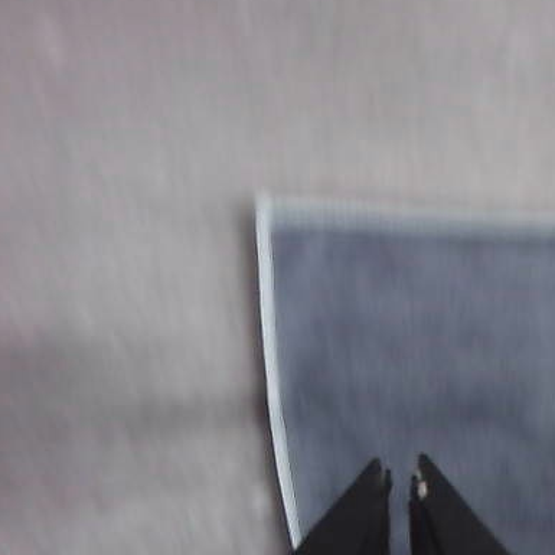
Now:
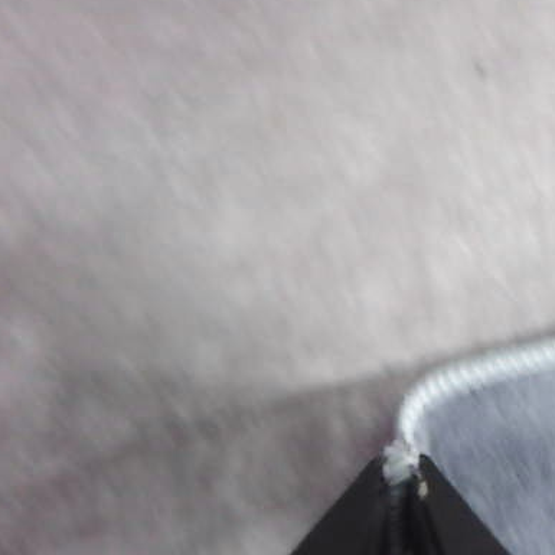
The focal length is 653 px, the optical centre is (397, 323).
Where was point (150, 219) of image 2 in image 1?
[208, 136]
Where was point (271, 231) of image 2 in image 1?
[257, 147]
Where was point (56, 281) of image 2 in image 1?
[172, 149]
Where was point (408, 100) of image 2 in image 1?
[330, 108]
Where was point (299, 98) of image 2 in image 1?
[274, 104]
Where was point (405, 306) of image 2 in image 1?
[323, 185]
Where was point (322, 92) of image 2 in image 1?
[285, 102]
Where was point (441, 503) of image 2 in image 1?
on the gripper
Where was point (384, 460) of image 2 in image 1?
on the gripper
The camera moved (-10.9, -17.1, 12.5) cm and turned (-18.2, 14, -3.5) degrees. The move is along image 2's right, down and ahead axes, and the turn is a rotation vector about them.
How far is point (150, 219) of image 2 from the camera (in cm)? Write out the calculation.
Match in image 1: (208, 136)
Lens distortion: small
Without the rotation = (208, 136) rotated by (18.2, -14, 3.5) degrees = (-14, -186)
Disparity in y = -186 - 219 = -405 px
Pixels from centre = -186 - 323 = -509 px
Depth = (focal length * move down - pixels from centre * move ahead) / disparity = (653 * (-17.1) - (-509) * 12.5) / (-405) = (-11166.3 - (-6362.5)) / (-405) = -4803.8 / (-405) = 11.9 cm
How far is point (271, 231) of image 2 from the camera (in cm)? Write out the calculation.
Match in image 1: (257, 147)
Lens distortion: small
Without the rotation = (257, 147) rotated by (18.2, -14, 3.5) degrees = (57, -156)
Disparity in y = -156 - 231 = -387 px
Pixels from centre = -156 - 323 = -479 px
Depth = (focal length * move down - pixels from centre * move ahead) / disparity = (653 * (-17.1) - (-479) * 12.5) / (-387) = (-11166.3 - (-5987.5)) / (-387) = -5178.8 / (-387) = 13.4 cm
